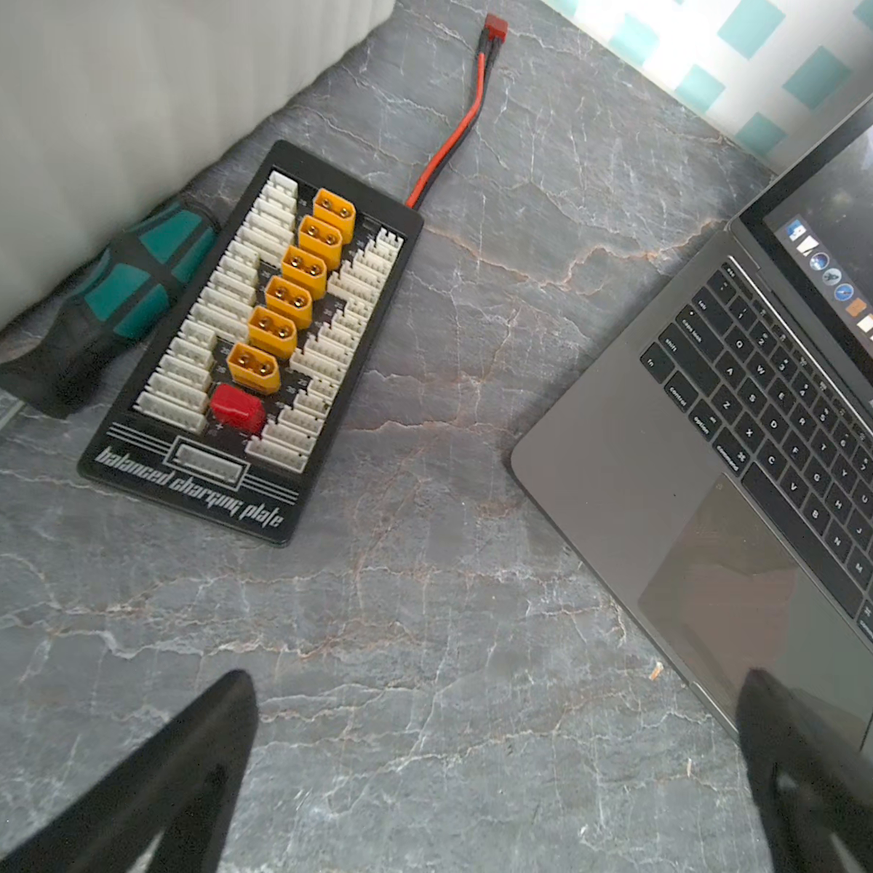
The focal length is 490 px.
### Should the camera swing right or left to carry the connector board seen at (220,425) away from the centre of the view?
Right

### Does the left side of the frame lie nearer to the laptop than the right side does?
No

